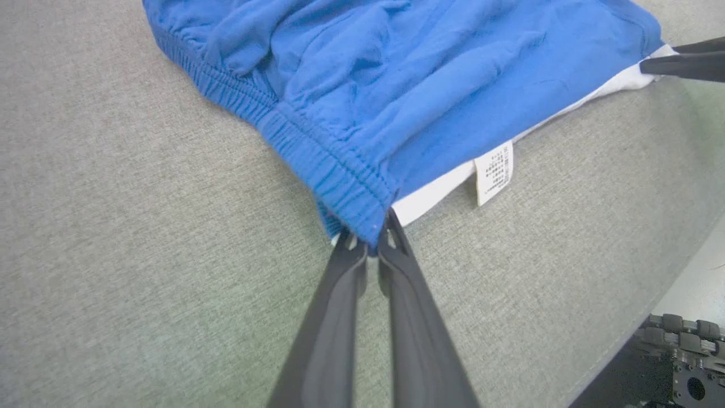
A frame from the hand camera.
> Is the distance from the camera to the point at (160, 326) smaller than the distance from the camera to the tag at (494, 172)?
yes
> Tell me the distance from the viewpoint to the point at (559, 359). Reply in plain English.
Roughly 13.3cm.
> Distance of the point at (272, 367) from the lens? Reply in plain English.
That's 11.1cm.
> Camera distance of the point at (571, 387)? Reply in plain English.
Close to 13.1cm.
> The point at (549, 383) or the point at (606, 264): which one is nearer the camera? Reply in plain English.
It looks like the point at (549, 383) is nearer.
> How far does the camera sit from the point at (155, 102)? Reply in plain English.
Close to 14.5cm.
